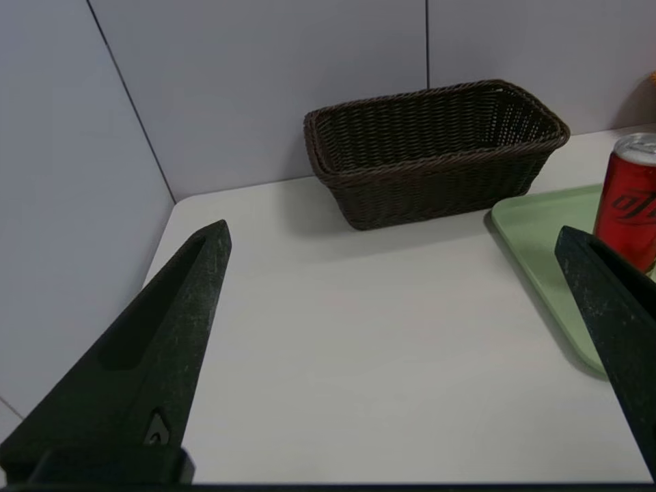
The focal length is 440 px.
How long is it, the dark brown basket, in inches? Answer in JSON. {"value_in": 11.2}
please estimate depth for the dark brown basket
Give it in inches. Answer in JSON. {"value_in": 25.5}
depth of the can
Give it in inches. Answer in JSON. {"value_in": 12.8}
